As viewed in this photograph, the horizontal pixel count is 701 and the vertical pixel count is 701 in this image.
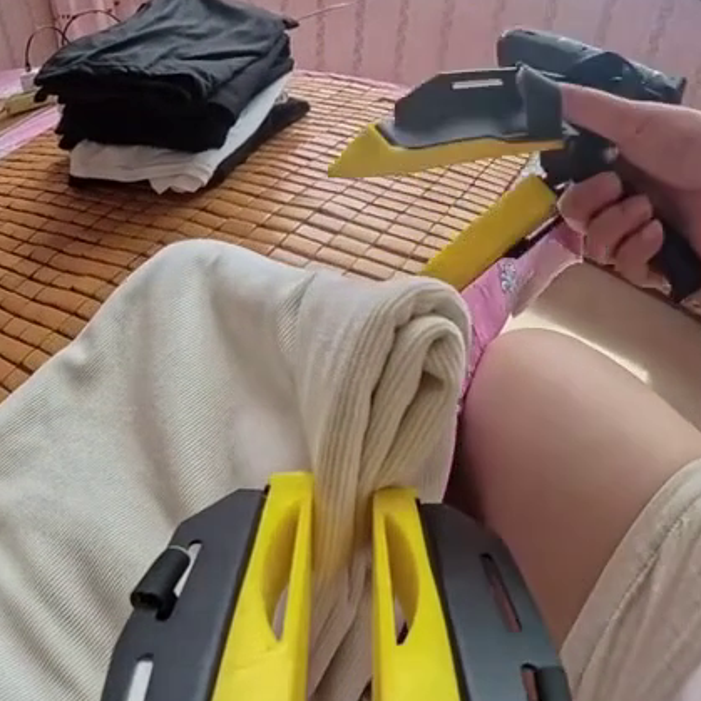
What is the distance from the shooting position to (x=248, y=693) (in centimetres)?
5.8

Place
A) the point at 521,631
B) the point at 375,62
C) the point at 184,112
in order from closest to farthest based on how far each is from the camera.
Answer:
1. the point at 521,631
2. the point at 184,112
3. the point at 375,62

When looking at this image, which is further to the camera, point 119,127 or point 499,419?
point 119,127

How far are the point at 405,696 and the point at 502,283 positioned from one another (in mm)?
510

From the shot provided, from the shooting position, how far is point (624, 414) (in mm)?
285

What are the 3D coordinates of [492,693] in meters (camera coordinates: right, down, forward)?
(0.023, 0.052, 0.057)

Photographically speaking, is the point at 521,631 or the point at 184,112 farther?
the point at 184,112

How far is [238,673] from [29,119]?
126.3 centimetres

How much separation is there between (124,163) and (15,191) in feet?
0.782

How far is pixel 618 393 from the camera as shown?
0.991 feet

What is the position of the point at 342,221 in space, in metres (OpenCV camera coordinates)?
(-0.009, -0.148, 0.540)

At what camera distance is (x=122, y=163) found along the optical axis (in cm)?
57.9

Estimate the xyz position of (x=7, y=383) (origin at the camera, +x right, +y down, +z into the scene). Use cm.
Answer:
(-31.8, 1.3, 37.2)

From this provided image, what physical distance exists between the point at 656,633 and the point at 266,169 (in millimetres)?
649

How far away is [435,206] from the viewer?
574 mm

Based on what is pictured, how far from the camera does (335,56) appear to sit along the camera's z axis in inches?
58.40

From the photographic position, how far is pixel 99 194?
0.600 metres

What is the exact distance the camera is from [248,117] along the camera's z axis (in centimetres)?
63.0

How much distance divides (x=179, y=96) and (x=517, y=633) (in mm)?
592

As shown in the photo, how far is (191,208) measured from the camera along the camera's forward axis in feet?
1.836

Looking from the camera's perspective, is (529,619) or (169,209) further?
(169,209)

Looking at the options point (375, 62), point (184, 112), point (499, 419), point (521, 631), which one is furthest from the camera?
point (375, 62)

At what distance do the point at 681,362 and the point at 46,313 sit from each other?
1.556 metres
